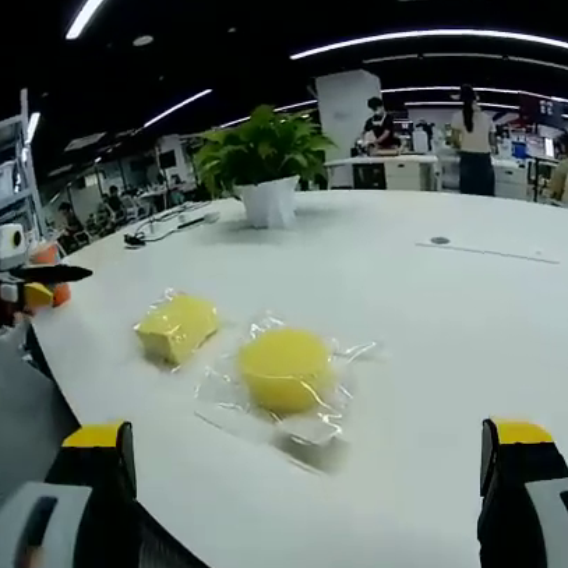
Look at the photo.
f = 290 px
Q1. With equal real widths, which would appear narrower in the image: the potted plant or the yellow silicone block at pixel (285, 363)?
A1. The potted plant.

Q2. In a re-render with exponential distance fog, which would show stronger contrast, the potted plant or the yellow silicone block at pixel (285, 363)?
A2. The yellow silicone block.

